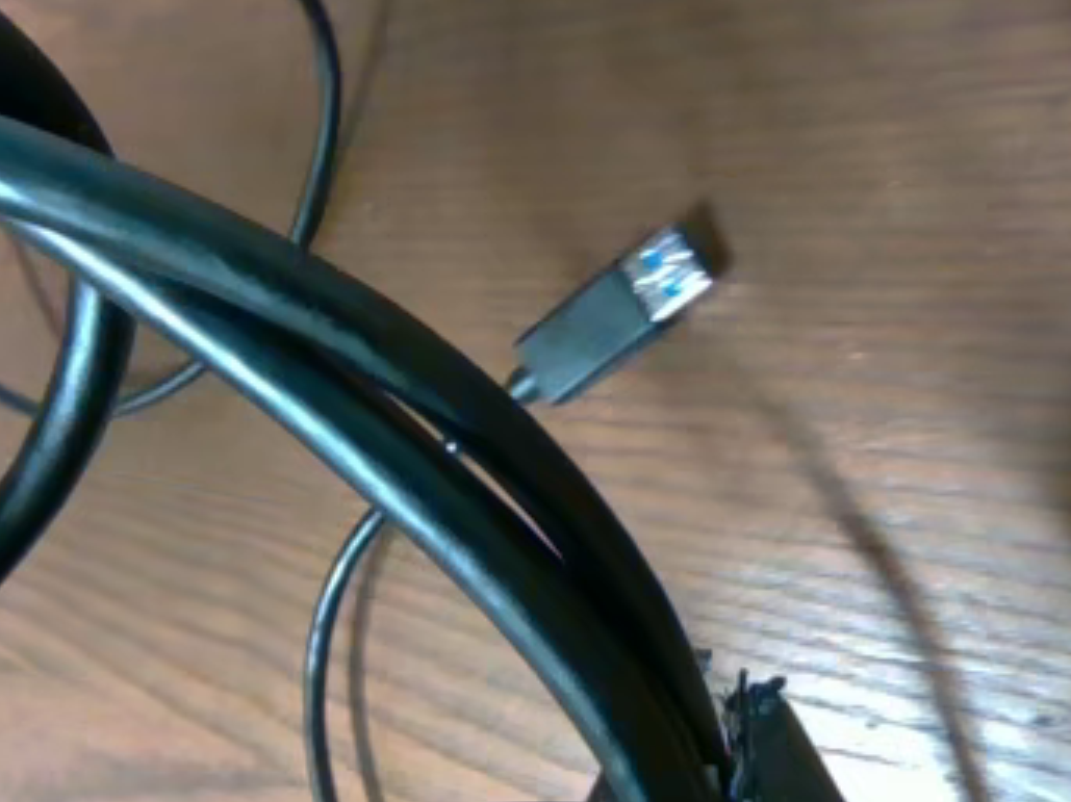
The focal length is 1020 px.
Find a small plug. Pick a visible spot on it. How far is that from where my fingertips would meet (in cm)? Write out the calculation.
Where the fingertips would meet: pixel (675, 801), depth ~ 9.5 cm
Small plug: pixel (629, 313), depth ~ 18.1 cm
Ahead = object depth - fingertip depth = 18.1 - 9.5 = 8.6 cm
Right of the fingertips ~ -0.8 cm
Down from the fingertips ~ -5.5 cm
Straight-line distance = sqrt(ahead**2 + right**2 + down**2) = sqrt(8.6**2 + (-0.8)**2 + (-5.5)**2) = 10.2 cm
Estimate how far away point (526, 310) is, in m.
0.196
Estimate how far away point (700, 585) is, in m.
0.174
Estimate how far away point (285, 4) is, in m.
0.237
